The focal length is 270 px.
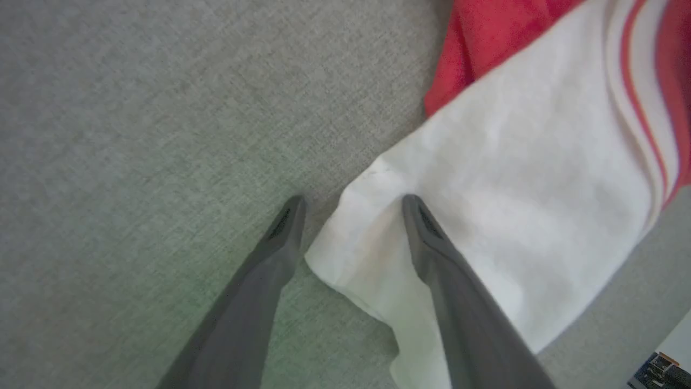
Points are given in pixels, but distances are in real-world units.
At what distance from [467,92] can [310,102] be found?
0.06m

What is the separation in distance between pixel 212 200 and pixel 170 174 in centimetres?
1.8

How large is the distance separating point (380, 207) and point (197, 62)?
85 millimetres

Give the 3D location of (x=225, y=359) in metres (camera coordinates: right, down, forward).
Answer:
(-0.024, 0.036, 0.052)

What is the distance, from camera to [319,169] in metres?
0.10

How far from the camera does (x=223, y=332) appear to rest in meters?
0.06

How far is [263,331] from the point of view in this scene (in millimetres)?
66

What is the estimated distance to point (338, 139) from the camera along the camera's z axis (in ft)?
0.34

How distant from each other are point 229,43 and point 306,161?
50mm

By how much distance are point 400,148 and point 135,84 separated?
0.10 metres

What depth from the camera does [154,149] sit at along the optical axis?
0.09 meters

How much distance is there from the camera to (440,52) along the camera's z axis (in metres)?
0.10

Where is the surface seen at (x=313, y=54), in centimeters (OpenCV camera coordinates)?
(-1.2, -4.8, 9.7)

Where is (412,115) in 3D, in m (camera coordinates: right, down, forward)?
(0.026, -0.027, 0.104)

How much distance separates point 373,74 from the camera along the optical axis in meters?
0.10

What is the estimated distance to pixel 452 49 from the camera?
0.325 ft

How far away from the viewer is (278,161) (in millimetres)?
102
